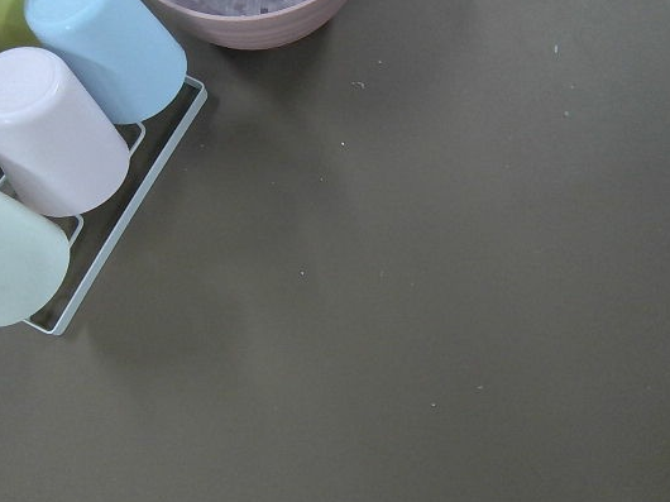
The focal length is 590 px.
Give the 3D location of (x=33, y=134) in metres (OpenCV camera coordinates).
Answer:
(-0.165, -0.064, 0.316)

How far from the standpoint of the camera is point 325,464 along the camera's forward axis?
41.1cm

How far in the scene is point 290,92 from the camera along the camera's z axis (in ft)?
1.580

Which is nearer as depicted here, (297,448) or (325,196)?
(297,448)

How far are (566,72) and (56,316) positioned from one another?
44.7 centimetres

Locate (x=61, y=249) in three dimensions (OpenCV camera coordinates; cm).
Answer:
(-16.8, -0.1, 35.7)

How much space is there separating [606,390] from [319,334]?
0.206 m

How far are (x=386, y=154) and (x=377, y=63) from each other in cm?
8.2

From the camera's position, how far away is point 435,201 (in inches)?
18.01

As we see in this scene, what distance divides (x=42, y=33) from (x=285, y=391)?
0.903ft

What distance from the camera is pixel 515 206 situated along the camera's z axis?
45.6 centimetres

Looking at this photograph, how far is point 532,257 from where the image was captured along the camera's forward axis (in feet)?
1.464

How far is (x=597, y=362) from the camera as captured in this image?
1.400 ft

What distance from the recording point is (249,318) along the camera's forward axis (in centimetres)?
43.6

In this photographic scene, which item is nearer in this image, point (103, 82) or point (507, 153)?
point (103, 82)

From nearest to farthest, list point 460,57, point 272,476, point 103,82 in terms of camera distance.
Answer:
point 103,82 < point 272,476 < point 460,57

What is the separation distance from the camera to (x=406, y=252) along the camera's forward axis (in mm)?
448

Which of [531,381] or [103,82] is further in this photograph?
[531,381]

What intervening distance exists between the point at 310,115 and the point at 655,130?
0.275 m

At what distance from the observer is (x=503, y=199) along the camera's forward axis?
1.502 ft

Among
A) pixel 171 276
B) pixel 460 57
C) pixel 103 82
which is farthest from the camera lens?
pixel 460 57

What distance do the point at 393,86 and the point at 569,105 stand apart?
0.142 metres

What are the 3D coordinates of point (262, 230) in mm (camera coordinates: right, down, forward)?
(-56, -16, 453)
